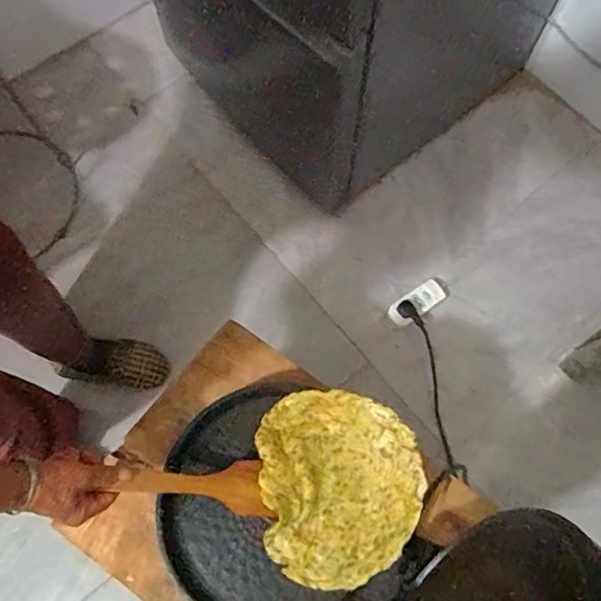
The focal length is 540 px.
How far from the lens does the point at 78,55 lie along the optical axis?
131.5 centimetres

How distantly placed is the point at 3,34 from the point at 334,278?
972 millimetres

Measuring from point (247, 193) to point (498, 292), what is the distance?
58.9 cm

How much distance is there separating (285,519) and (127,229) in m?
0.81

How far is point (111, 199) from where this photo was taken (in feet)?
4.03

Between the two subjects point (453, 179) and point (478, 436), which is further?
point (453, 179)

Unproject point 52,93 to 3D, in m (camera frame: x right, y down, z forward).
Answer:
(-0.599, -0.501, 1.314)

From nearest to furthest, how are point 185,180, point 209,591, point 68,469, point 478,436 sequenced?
1. point 68,469
2. point 209,591
3. point 478,436
4. point 185,180

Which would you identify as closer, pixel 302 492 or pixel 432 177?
pixel 302 492

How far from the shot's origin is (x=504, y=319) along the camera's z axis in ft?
3.72

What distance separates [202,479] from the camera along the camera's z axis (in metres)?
0.62

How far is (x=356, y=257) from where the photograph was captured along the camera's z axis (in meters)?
1.18

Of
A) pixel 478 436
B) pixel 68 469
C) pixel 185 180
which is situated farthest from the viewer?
pixel 185 180

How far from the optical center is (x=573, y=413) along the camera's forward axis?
1.07 metres

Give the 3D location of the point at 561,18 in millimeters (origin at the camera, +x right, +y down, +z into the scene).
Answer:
(562, -608, 1171)

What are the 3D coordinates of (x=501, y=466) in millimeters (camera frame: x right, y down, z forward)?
(384, 317, 1041)

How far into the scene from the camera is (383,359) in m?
1.12

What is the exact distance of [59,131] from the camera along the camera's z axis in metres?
1.28

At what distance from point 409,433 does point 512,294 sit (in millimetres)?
633

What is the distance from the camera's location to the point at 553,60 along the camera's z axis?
1.24m

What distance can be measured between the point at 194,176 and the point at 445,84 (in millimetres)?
603

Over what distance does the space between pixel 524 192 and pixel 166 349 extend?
89.1cm
